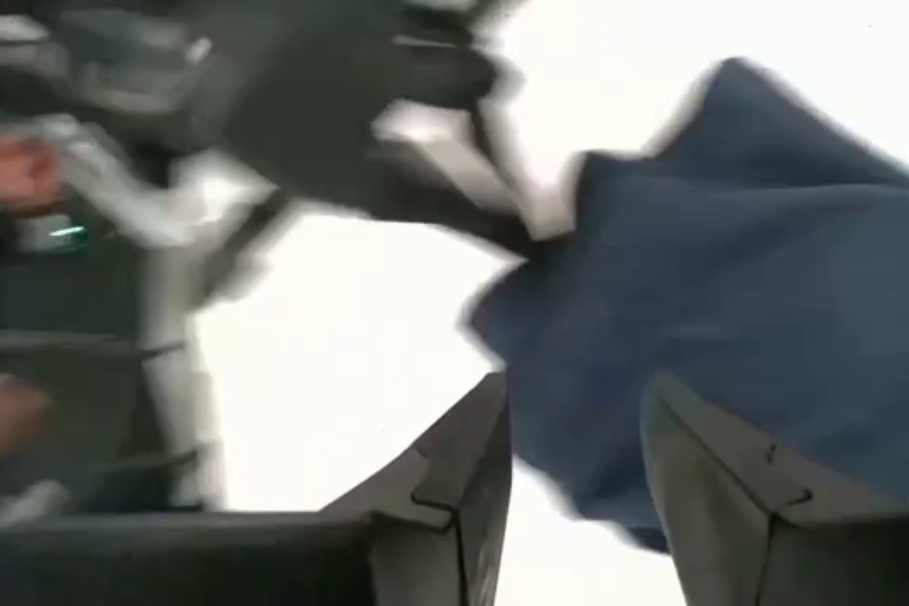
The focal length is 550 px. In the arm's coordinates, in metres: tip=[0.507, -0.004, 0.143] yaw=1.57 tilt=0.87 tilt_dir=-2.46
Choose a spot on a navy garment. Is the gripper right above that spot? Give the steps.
Navy garment: at (766, 270)
Spot straight below the gripper: (749, 428)
Gap right in the image: about 0.015 m
Gap up in the image: about 0.057 m
Image right, in the arm's axes = (cos(yaw), sin(yaw)) = (cos(1.57), sin(1.57)) = (0.001, 1.000)
Image up, in the arm's axes = (-sin(yaw), cos(yaw)) = (-1.000, 0.001)
Move = gap right * image right + gap up * image up = 0.015 * (0.001, 1.000) + 0.057 * (-1.000, 0.001) = (-0.057, 0.015) m
Goal = tip + move = (0.507, -0.004) + (-0.057, 0.015) = (0.450, 0.011) m
Length of the move = sqrt((-0.057)^2 + 0.015^2) = 0.059 m
Lined up (within 0.02 m)? 0.059 >= 0.02, so no
